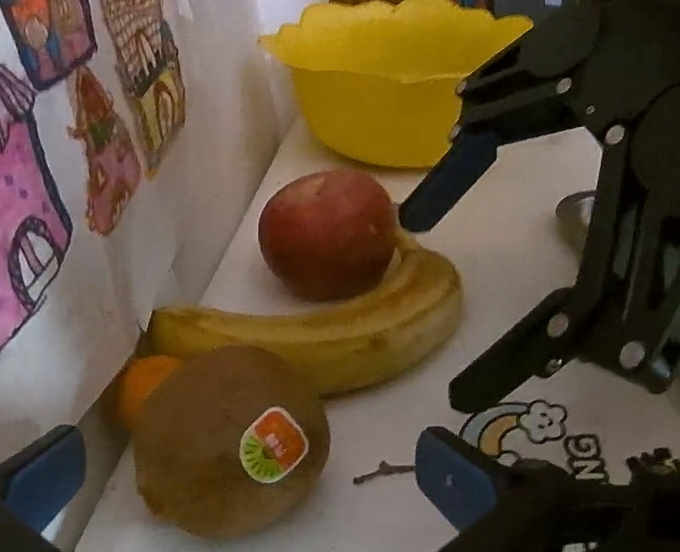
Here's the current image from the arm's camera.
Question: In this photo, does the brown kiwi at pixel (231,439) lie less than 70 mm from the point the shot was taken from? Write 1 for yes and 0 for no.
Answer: 0

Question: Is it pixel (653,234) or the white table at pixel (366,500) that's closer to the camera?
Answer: Pixel (653,234)

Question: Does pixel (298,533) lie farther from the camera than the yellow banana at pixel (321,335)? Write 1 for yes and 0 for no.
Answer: 0

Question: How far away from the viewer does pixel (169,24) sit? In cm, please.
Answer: Roughly 27.0 cm

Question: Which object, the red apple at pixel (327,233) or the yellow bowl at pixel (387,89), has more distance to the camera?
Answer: The yellow bowl

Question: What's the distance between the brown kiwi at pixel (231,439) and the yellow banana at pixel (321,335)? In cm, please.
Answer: Roughly 7.3 cm

